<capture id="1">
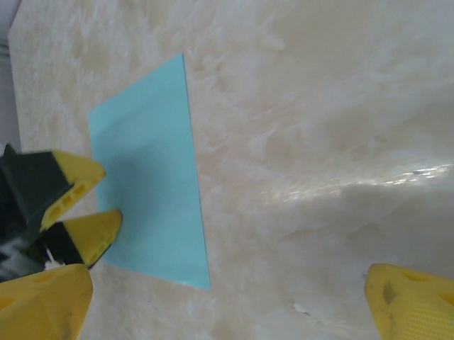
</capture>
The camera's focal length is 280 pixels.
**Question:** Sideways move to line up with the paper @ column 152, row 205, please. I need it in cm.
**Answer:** 7.2 to the left

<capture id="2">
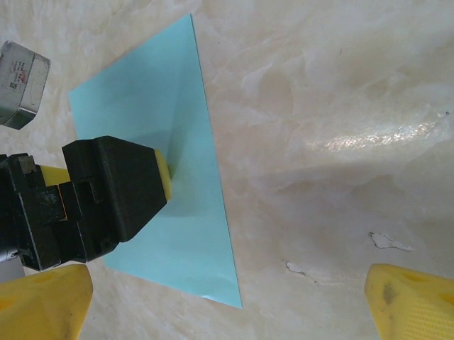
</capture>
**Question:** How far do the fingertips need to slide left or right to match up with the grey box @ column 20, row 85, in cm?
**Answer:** 12.2 to the left

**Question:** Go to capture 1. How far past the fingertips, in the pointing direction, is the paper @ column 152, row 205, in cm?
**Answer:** 16.3

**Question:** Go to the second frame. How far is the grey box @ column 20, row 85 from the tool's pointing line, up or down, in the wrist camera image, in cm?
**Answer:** 4.8 up

